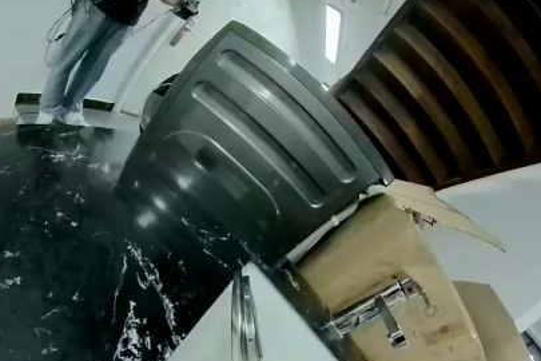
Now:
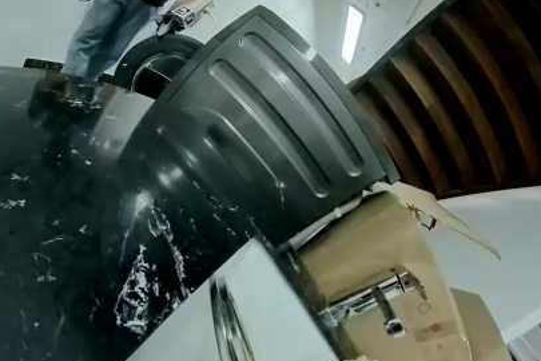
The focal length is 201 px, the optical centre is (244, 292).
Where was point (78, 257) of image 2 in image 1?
[74, 325]
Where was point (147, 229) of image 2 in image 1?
[136, 282]
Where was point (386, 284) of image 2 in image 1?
[389, 292]
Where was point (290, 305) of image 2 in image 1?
[292, 323]
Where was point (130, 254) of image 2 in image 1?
[121, 313]
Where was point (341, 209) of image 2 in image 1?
[338, 216]
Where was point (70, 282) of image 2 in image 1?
[70, 351]
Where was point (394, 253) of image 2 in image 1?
[395, 259]
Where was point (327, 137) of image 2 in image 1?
[316, 146]
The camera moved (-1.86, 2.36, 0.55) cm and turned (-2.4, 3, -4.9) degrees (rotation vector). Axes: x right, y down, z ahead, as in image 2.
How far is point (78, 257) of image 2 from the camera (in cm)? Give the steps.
Match in image 1: (74, 325)
Lens distortion: too large to triangulate
Estimated depth ≈ 8.2 cm
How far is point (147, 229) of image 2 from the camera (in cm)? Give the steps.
Match in image 1: (136, 282)
Lens distortion: too large to triangulate
Estimated depth ≈ 12.6 cm
